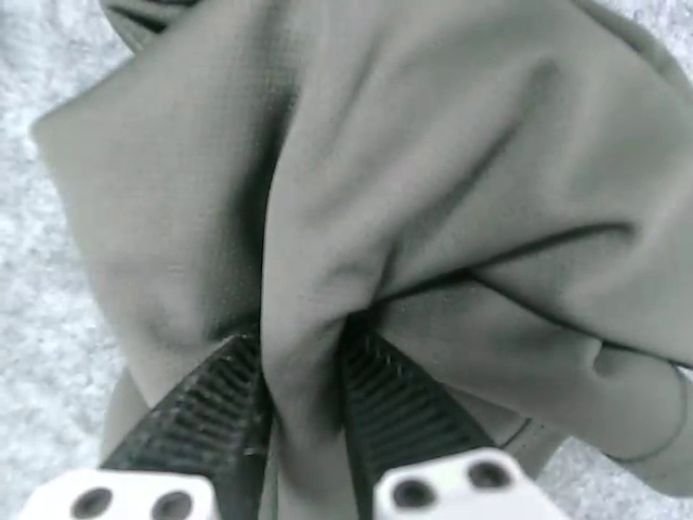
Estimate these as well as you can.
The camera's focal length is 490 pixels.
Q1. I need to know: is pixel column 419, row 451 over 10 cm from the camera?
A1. no

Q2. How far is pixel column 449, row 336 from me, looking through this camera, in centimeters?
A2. ~11.8 cm

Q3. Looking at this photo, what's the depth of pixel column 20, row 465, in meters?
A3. ~0.118 m

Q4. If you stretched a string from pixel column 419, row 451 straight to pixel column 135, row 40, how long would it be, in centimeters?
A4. ~9.6 cm

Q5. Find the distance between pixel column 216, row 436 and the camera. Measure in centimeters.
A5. ~8.8 cm

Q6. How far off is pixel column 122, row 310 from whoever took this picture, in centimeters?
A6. ~10.8 cm

